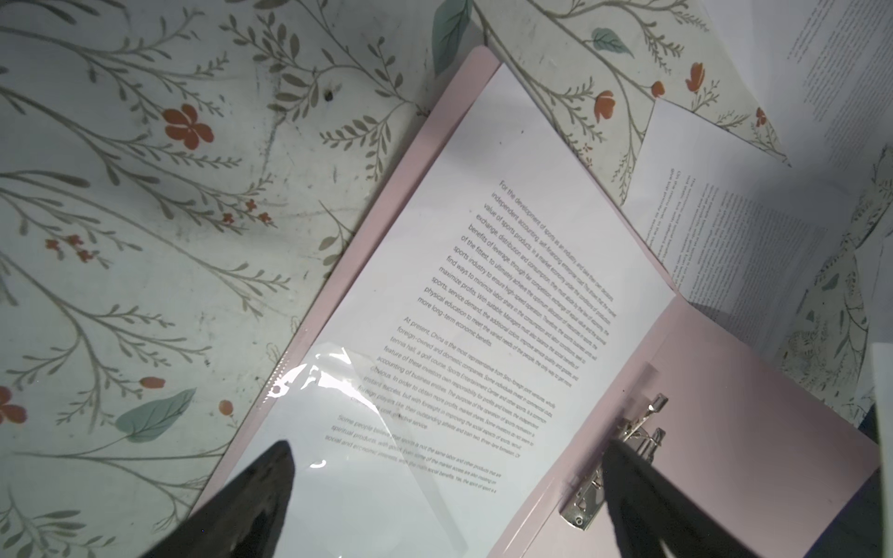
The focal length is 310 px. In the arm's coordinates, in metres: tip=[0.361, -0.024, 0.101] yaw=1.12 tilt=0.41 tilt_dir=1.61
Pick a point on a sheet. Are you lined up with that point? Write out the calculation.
Sheet: at (736, 219)
Where the gripper would land: (387, 335)
Gap right in the image ≈ 0.285 m
Gap up in the image ≈ 0.048 m
Image right, in the arm's axes = (cos(yaw), sin(yaw)) = (cos(1.12), sin(1.12)) = (0.436, 0.900)
Image up, in the arm's axes = (-sin(yaw), cos(yaw)) = (-0.900, 0.436)
Move = gap right × image right + gap up × image up = 0.285 × (0.436, 0.900) + 0.048 × (-0.900, 0.436) = (0.081, 0.277) m
Target = tip + move = (0.361, -0.024) + (0.081, 0.277) = (0.442, 0.253) m
Length of the move = √(0.081² + 0.277²) = 0.289 m
Lined up (within 0.02 m)? 0.289 ≥ 0.02, so no
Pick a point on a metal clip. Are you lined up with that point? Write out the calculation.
Metal clip: at (581, 508)
Where the gripper would land: (387, 335)
Gap right in the image ≈ 0.167 m
Gap up in the image ≈ -0.192 m
Image right, in the arm's axes = (cos(yaw), sin(yaw)) = (cos(1.12), sin(1.12)) = (0.436, 0.900)
Image up, in the arm's axes = (-sin(yaw), cos(yaw)) = (-0.900, 0.436)
Move = gap right × image right + gap up × image up = 0.167 × (0.436, 0.900) + (-0.192) × (-0.900, 0.436) = (0.246, 0.067) m
Target = tip + move = (0.361, -0.024) + (0.246, 0.067) = (0.607, 0.043) m
Length of the move = √(0.246² + 0.067²) = 0.255 m
Lined up (within 0.02 m)? 0.255 ≥ 0.02, so no
